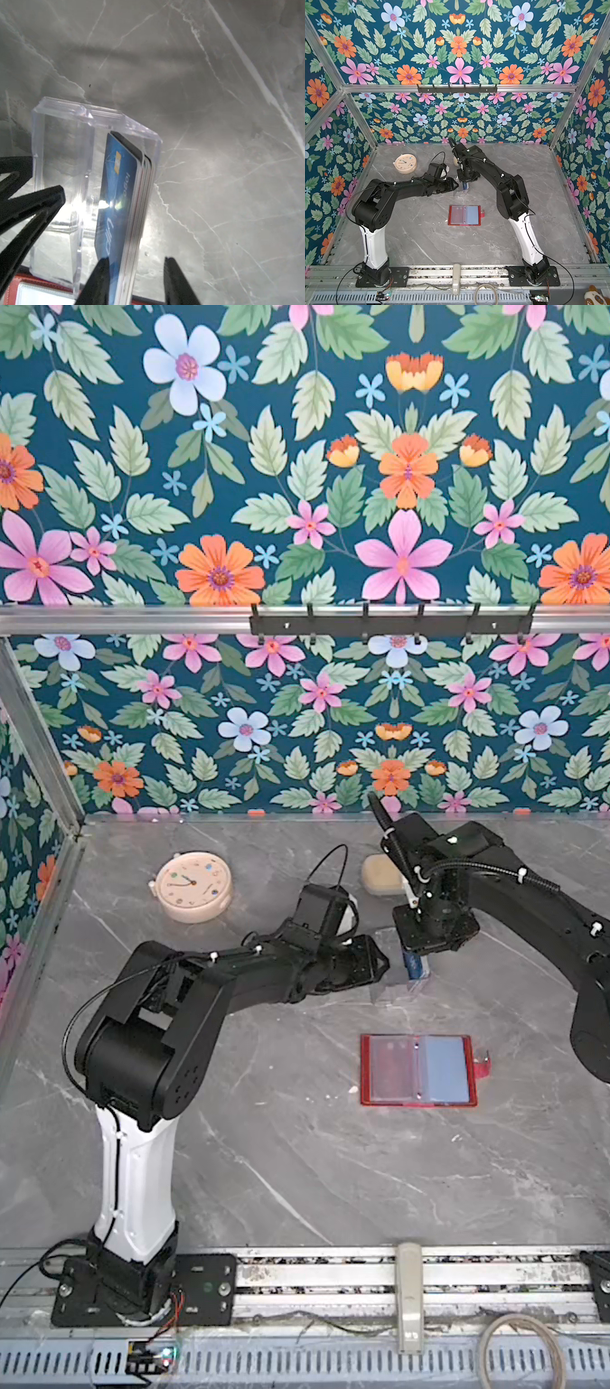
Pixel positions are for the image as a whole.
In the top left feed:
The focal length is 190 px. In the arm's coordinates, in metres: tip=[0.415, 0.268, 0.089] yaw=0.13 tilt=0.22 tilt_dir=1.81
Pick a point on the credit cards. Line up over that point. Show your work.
Credit cards: pixel (124, 206)
Going straight down, the gripper lands at: (132, 260)
Offset right in the image ≈ -0.004 m
Offset up in the image ≈ 0.026 m
Image right, in the arm's axes = (cos(yaw), sin(yaw)) = (cos(0.13), sin(0.13)) = (0.992, 0.130)
Image up, in the arm's axes = (-sin(yaw), cos(yaw)) = (-0.130, 0.992)
Move = offset right * image right + offset up * image up = -0.004 * (0.992, 0.130) + 0.026 * (-0.130, 0.992) = (-0.007, 0.025) m
New position = tip + move = (0.415, 0.268) + (-0.007, 0.025) = (0.408, 0.293) m
Distance to move = sqrt((-0.007)^2 + 0.025^2) = 0.026 m
Lined up before the move (within 0.02 m)? 0.026 >= 0.02, so no
